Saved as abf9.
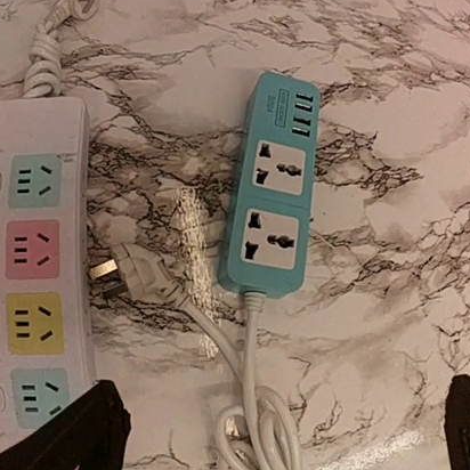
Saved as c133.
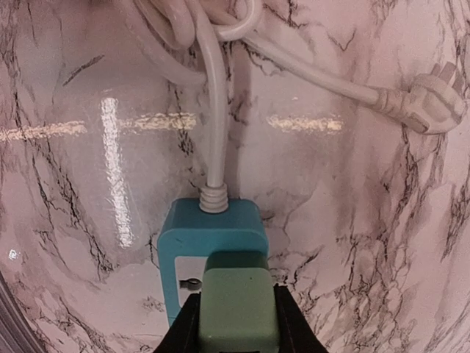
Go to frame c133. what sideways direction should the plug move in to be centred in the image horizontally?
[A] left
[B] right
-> A
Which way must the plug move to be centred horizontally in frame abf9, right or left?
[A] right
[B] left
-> A
